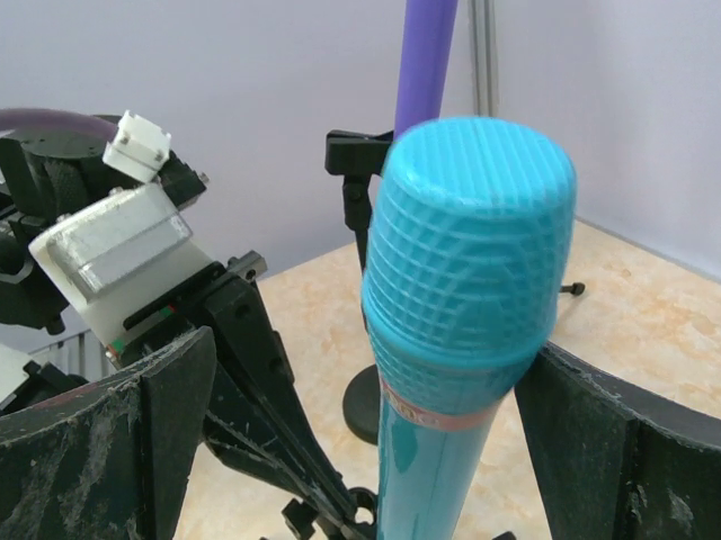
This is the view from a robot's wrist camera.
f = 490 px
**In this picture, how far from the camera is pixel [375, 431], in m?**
0.494 m

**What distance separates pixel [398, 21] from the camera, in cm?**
76.5 cm

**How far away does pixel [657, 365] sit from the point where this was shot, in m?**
0.509 m

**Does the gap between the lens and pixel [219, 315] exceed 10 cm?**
yes

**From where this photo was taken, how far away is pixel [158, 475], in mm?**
110 mm

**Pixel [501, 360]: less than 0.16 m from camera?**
yes

